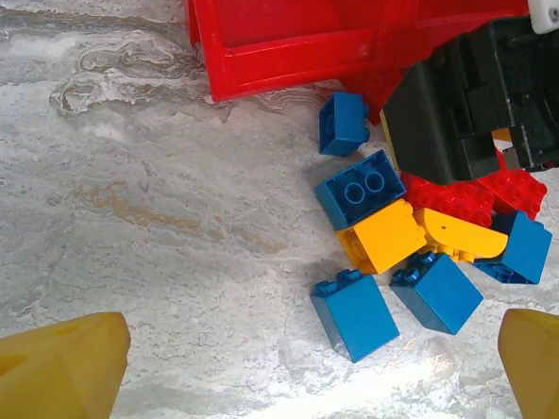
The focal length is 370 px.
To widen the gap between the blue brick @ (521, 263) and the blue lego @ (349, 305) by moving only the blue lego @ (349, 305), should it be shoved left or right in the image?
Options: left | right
left
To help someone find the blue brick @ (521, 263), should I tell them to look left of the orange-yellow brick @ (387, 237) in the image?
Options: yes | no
no
